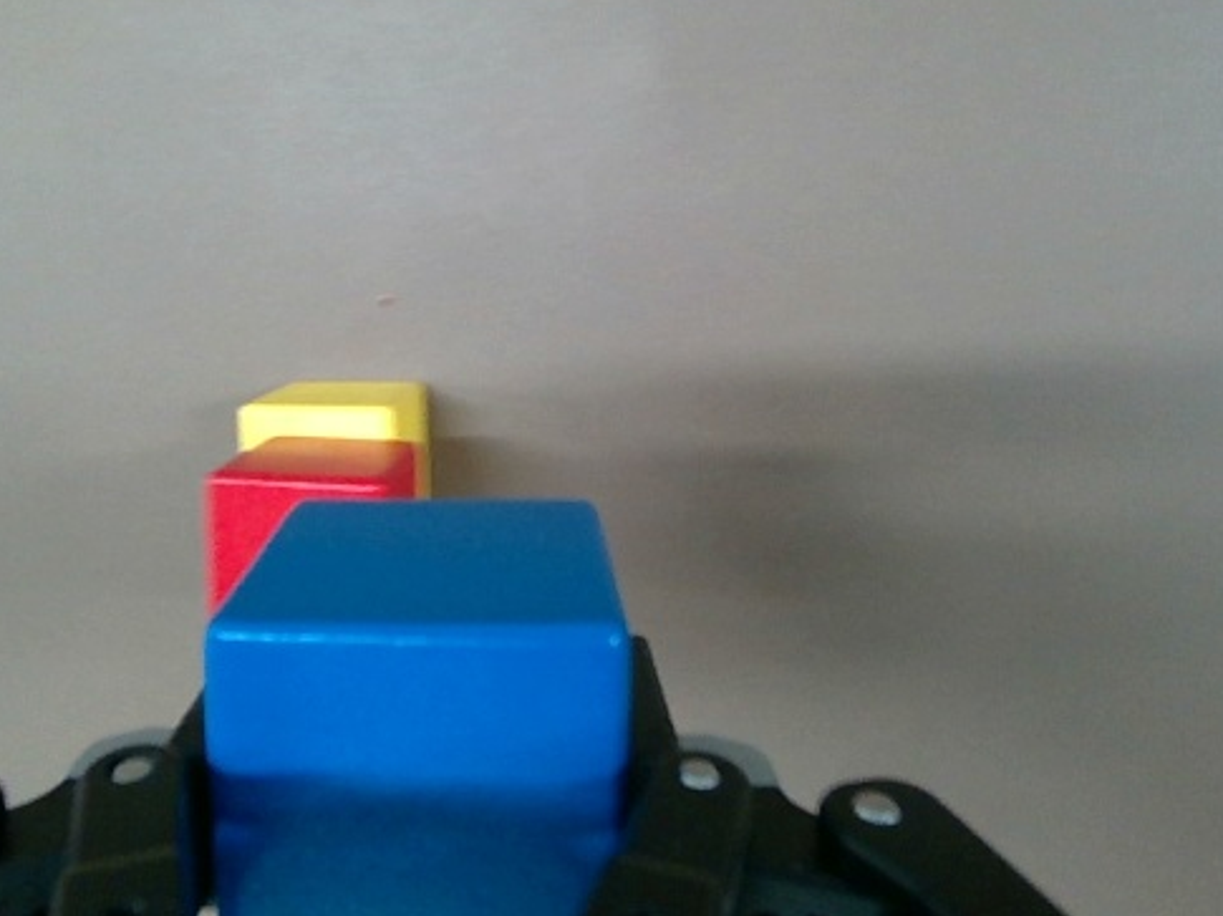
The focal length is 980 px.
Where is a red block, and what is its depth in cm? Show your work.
Pixel: (268, 480)
Opposite edges: (208, 543), (387, 441)
Apparent size = sqrt((387 - 208)**2 + (543 - 441)**2) = 206 px
Physical size ~ 5.8 cm
Depth = focal length * physical size / apparent size = 980 * 5.8 / 206 = 27.6 cm
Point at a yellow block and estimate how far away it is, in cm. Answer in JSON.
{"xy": [308, 407], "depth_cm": 30.9}
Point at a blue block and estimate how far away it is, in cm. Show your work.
Pixel: (432, 647)
Opposite edges: (208, 662), (629, 662)
Apparent size = 629 - 208 = 421 px
Physical size ~ 4.9 cm
Depth = focal length * physical size / apparent size = 980 * 4.9 / 421 = 11.4 cm
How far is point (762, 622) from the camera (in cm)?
34.4
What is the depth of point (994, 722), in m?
0.34
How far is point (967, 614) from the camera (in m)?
0.34
